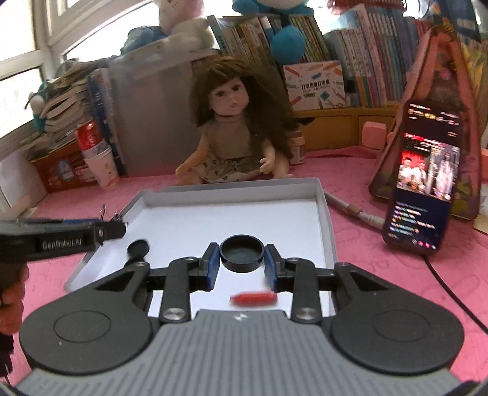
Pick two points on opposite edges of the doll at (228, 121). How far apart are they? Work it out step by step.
True size: about 18.4 cm
Edges: (192, 119), (293, 126)
Size in pixels = sqrt((293 - 192)^2 + (126 - 119)^2) = 101 px
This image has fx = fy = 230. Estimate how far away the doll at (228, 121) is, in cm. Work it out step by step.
Distance = focal length * true size / size in pixels = 230 * 18.4 / 101 = 41.9 cm
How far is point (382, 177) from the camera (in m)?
0.266
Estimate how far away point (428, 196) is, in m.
0.183
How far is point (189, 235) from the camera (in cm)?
30.4
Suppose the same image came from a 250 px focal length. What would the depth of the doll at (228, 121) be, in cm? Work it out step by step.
Distance = focal length * true size / size in pixels = 250 * 18.4 / 101 = 45.5 cm
